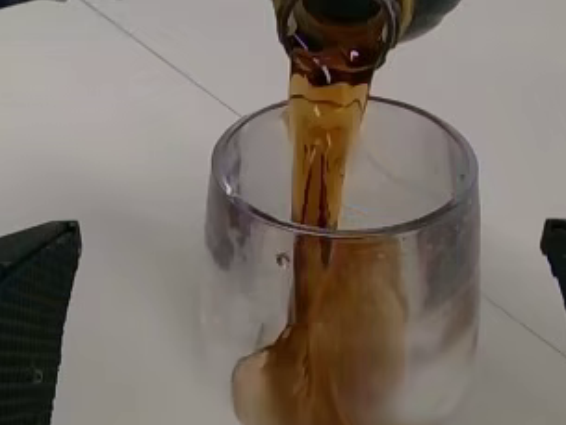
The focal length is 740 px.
depth check: the spot at (x=190, y=62) beyond the dark reddish-brown drink at (x=320, y=154)?

Yep.

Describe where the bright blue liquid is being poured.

It's amber-brown, not blue, and it's going into a clear cup.

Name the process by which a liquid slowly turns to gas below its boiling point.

Evaporation

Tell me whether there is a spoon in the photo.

No, there is no spoon in view.

Can you estimate how far the spot at (x=141, y=82) is from the dark reddish-brown drink at (x=320, y=154)? Use a full sentence.

Measured point to point, the dark reddish-brown drink at (x=320, y=154) and the spot at (x=141, y=82) are 42.3 cm apart.

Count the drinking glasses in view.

One glass

